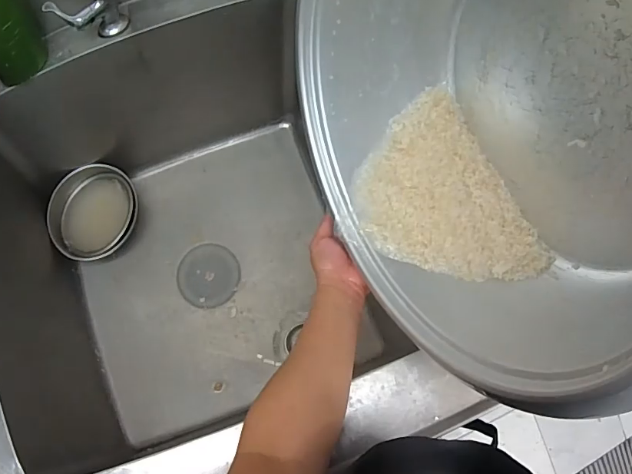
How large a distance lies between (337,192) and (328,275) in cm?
8.7

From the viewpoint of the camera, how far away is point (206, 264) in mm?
857

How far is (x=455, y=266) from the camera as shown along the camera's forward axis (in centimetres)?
46.2

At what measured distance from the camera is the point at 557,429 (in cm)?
124.0

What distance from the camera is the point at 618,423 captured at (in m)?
1.243

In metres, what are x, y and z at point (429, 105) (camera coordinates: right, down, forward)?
(0.126, -0.152, 0.516)

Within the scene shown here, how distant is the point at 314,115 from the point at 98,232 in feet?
1.660

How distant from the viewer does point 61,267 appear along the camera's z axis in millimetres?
792

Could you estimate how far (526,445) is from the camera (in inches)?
47.97

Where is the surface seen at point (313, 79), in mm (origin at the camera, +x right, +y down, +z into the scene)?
(-6, -164, 477)

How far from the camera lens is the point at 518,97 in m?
0.420

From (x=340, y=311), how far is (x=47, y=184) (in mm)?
617

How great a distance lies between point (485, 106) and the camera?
474 millimetres

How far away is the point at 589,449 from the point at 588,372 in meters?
1.335

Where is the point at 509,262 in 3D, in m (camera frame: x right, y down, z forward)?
(0.195, 0.024, 0.451)

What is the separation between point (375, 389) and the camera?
455 millimetres
